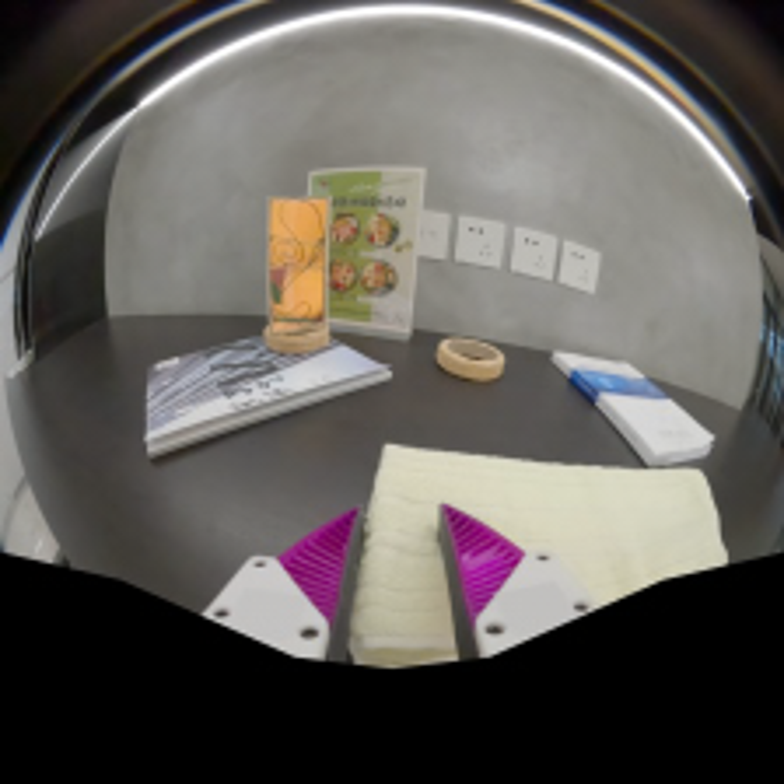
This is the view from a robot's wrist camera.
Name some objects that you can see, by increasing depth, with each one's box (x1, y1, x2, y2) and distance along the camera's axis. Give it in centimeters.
1. magazine: [144, 336, 392, 455], 30.8 cm
2. green menu board: [308, 168, 427, 340], 45.2 cm
3. white wall socket: [560, 242, 602, 294], 47.3 cm
4. masking tape roll: [438, 340, 504, 382], 47.6 cm
5. white wall socket: [511, 228, 556, 280], 48.2 cm
6. white wall socket: [455, 217, 508, 270], 49.3 cm
7. white wall socket: [420, 210, 452, 259], 49.5 cm

